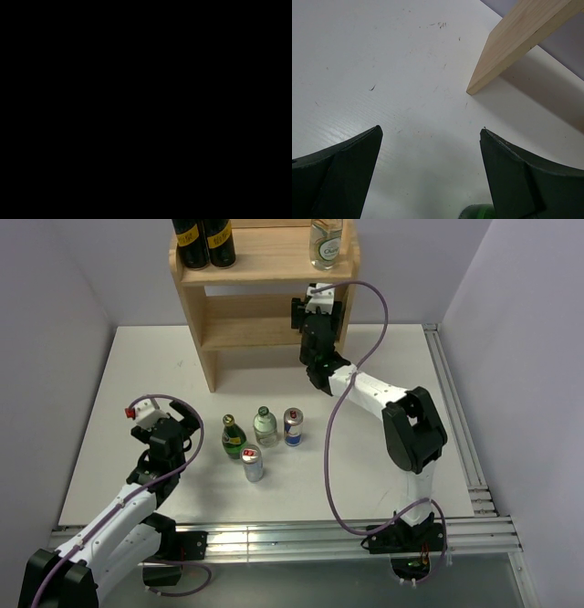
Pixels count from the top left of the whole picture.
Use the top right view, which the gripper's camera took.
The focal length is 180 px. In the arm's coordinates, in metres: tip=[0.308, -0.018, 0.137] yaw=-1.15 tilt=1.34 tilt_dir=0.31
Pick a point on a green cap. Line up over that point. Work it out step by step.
Green cap: at (476, 212)
Spot straight below the gripper: (398, 156)
Offset right in the picture ≈ 0.100 m
Offset up in the picture ≈ -0.069 m
Picture right, in the arm's axes = (cos(yaw), sin(yaw)) = (cos(-1.15), sin(-1.15)) = (0.408, -0.913)
Picture up, in the arm's axes = (-sin(yaw), cos(yaw)) = (0.913, 0.408)
Move = offset right × picture right + offset up × picture up = 0.100 × (0.408, -0.913) + (-0.069) × (0.913, 0.408) = (-0.022, -0.119) m
Target = tip + move = (0.308, -0.018) + (-0.022, -0.119) = (0.286, -0.137) m
Distance to move = √((-0.022)² + (-0.119)²) = 0.121 m
Already lined up (within 0.02 m)? 0.121 ≥ 0.02, so no
